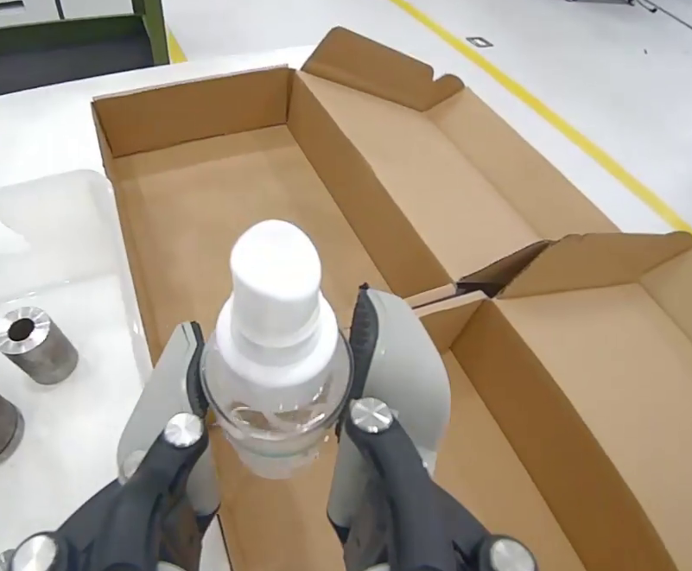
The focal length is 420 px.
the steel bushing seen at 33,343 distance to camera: 0.242 metres
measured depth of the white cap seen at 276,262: 0.075 metres
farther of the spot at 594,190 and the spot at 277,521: the spot at 594,190
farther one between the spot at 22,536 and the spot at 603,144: the spot at 603,144
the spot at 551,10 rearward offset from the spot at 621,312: 2.412 metres
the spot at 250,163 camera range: 0.449 metres
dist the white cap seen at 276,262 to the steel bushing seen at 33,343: 0.258 metres
